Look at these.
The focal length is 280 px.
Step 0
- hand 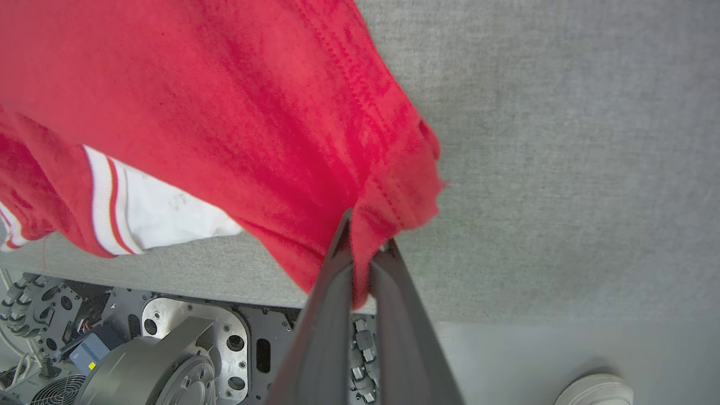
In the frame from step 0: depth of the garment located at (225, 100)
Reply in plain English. I'd estimate 0.12 meters.
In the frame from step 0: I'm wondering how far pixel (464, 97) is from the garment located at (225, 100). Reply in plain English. 0.10 meters
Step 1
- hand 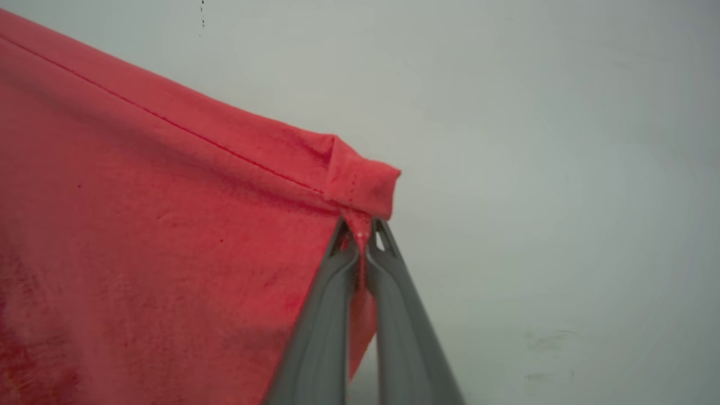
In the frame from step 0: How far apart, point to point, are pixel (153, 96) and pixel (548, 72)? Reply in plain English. That's roughly 0.17 meters.
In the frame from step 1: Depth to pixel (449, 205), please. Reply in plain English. That's 0.41 meters.
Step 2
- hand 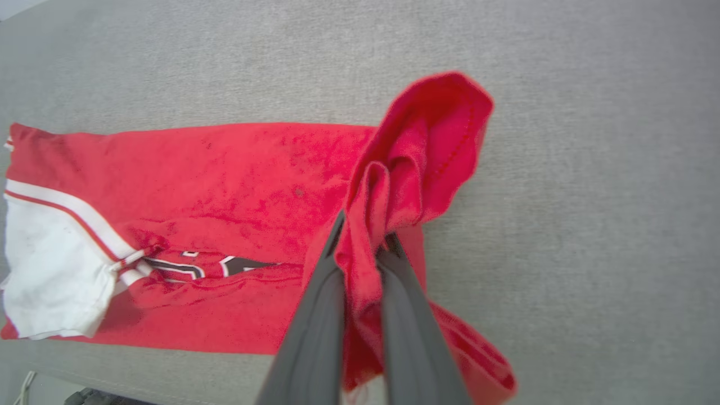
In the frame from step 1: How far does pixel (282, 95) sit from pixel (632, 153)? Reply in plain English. It's about 0.46 meters.
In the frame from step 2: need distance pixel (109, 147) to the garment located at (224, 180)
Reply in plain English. Around 0.12 meters.
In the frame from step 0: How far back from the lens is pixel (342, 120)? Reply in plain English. About 0.12 meters.
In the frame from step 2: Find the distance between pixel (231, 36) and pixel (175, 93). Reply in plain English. My estimate is 0.07 meters.
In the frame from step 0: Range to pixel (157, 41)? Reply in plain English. Somewhere near 0.12 meters.
